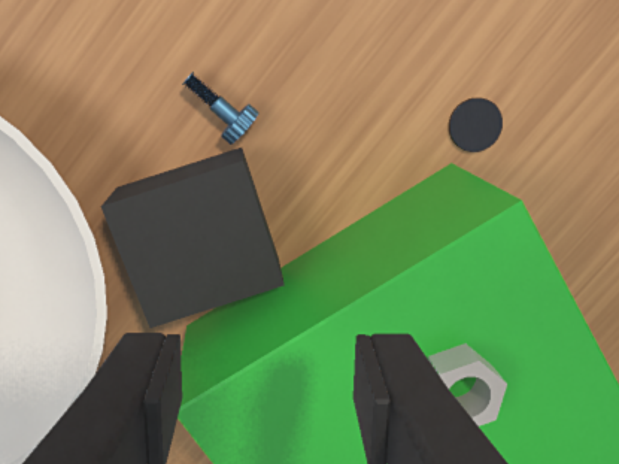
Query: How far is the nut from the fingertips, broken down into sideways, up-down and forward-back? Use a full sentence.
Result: For the tool tip to get to the nut, move it 5.9 cm to the right, 3.9 cm down and 5.2 cm forward.
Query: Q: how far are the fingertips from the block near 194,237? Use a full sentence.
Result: The block near 194,237 lies roughly 8.7 cm from the fingertips.
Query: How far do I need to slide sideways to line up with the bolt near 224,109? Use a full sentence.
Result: The lateral move that lines the hand up with the bolt near 224,109 is 1.5 cm to the left.
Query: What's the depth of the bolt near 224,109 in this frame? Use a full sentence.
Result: From the lens, the bolt near 224,109 is about 19.8 cm away.
